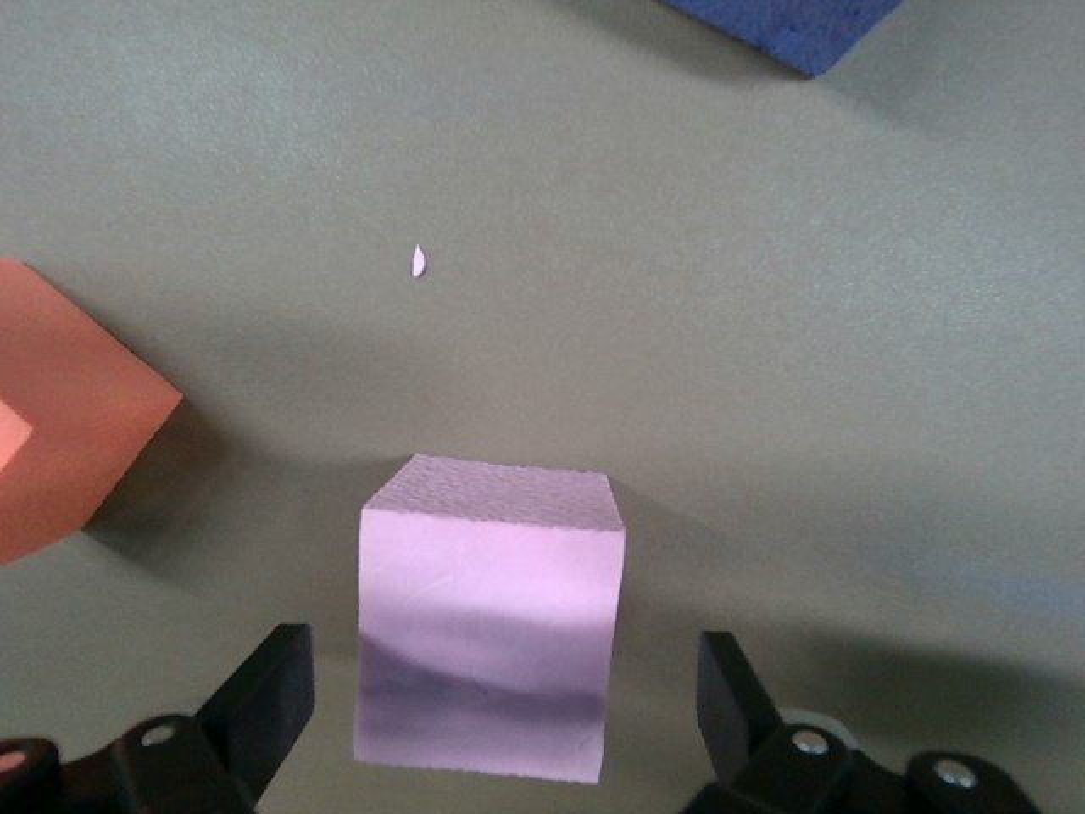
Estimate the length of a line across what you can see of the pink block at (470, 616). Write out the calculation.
True span ≈ 5.6 cm
Endpoints: (360, 606), (613, 629)
Apparent span = sqrt((613 - 360)^2 + (629 - 606)^2) = 254 px
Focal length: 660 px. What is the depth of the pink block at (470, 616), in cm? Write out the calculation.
Distance = focal length * true span / apparent span = 660 * 5.6 / 254 = 14.6 cm
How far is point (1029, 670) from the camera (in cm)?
21.0
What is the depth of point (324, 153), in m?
0.187
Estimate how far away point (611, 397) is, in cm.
19.8
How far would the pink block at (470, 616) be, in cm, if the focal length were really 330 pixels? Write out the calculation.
Distance = focal length * true span / apparent span = 330 * 5.6 / 254 = 7.3 cm
